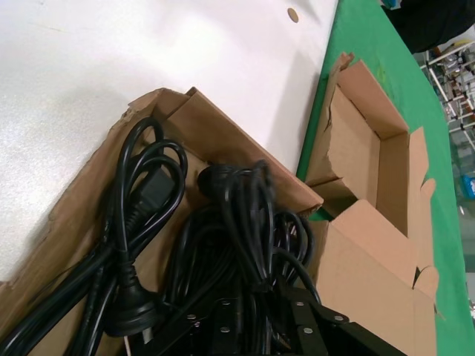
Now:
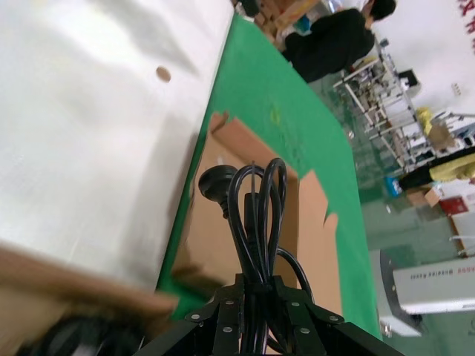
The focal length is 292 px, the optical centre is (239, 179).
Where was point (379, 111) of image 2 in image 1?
[466, 102]
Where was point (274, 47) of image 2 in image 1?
[381, 7]
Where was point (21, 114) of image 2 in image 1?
[199, 26]
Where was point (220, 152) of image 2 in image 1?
[338, 94]
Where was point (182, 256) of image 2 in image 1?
[320, 169]
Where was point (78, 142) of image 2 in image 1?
[236, 59]
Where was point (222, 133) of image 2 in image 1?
[343, 76]
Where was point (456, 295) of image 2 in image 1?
out of view
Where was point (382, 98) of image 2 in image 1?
[471, 87]
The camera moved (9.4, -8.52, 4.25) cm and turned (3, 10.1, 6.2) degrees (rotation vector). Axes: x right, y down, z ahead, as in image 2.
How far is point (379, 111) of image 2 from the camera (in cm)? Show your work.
Same point in image 1: (466, 102)
Lens distortion: small
Without the rotation = (466, 102) rotated by (-3, -10.1, -6.2) degrees = (383, 107)
Parallax in x = 383 - 379 = 4 px, too small to triangulate
Depth ≈ 490.7 cm
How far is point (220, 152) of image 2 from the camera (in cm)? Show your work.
Same point in image 1: (338, 94)
Lens distortion: small
Without the rotation = (338, 94) rotated by (-3, -10.1, -6.2) degrees = (274, 106)
Parallax in x = 274 - 220 = 54 px
Pixels from centre = 274 - 239 = 35 px
Depth = (focal length * move right - pixels from centre * move ahead) / parallax = (292 * 9.4 - 35 * 4.25) / 54 = (2744.8 - 148.75) / 54 = 2596.05 / 54 = 48.1 cm
